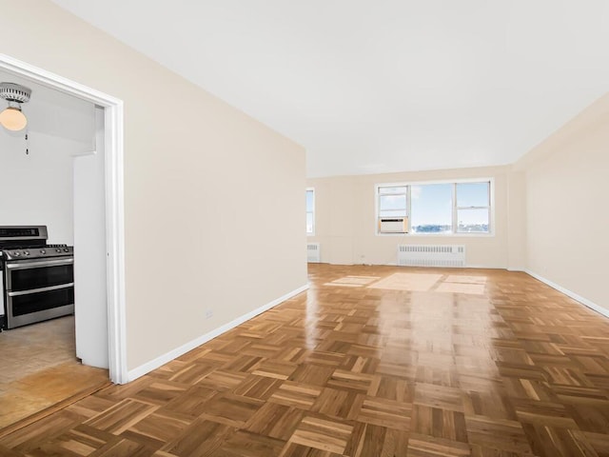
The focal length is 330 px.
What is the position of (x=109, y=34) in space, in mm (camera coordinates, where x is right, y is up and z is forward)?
(-1354, 1348, 2328)

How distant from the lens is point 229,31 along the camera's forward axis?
2387mm

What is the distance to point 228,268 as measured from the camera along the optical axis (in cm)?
364

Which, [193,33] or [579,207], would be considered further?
[579,207]

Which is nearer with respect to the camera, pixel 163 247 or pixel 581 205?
pixel 163 247

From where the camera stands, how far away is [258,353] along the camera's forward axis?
292 cm

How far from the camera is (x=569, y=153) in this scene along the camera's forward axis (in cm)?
511

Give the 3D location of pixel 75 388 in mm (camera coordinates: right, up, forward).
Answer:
(-1590, -1114, 2324)

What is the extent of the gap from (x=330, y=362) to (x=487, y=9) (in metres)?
2.74

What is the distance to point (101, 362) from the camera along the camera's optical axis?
2.68 m

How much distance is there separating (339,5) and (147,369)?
2905 mm

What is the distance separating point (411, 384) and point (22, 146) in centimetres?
533

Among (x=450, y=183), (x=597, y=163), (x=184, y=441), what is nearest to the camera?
(x=184, y=441)

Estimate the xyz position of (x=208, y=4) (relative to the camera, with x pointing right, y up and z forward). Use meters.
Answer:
(-0.60, 1.40, 2.09)

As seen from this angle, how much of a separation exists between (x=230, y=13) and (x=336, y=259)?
7.88 meters

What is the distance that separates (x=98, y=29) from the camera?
226 cm

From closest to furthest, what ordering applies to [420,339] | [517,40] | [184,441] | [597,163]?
[184,441] → [517,40] → [420,339] → [597,163]

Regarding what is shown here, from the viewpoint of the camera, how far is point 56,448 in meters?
1.68

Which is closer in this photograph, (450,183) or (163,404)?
(163,404)

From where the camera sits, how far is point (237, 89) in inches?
131

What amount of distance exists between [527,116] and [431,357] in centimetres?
347

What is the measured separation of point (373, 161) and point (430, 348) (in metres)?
5.09

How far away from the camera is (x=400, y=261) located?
8.94m
